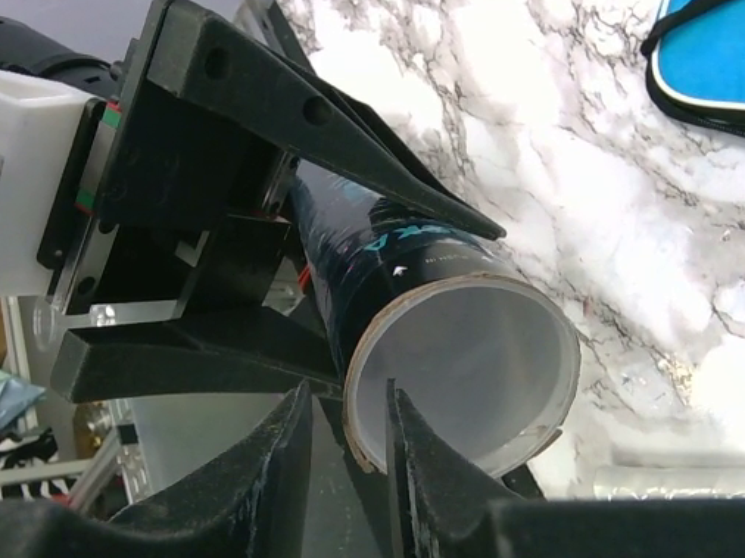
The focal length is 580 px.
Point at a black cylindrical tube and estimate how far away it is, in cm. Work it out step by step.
Position in the image: (501, 371)
Edge pixels: (328, 336), (533, 289)
Apparent size = √((533 - 328)² + (336 - 289)²) = 210 px
Real size ≈ 6.3 cm
Depth = focal length · real size / apparent size = 580 · 6.3 / 210 = 17.4 cm
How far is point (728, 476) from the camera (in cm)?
28.1
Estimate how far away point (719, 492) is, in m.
0.28
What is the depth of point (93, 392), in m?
0.17
